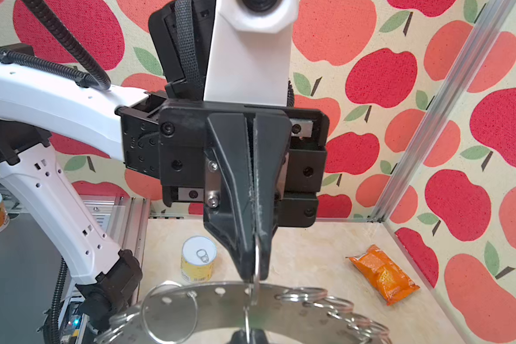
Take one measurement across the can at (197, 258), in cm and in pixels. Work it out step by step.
Real span ≈ 6.7 cm
Edge pixels: (181, 257), (213, 260)
Span in the image = √((213 − 181)² + (260 − 257)²) = 32 px
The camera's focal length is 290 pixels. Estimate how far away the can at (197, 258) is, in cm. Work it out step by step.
Depth = focal length × real span / span in the image = 290 × 6.7 / 32 = 60.7 cm
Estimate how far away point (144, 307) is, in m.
0.111
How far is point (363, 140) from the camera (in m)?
0.807
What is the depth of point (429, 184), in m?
0.814
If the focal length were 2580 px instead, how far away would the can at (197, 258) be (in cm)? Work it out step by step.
Depth = focal length × real span / span in the image = 2580 × 6.7 / 32 = 540.2 cm
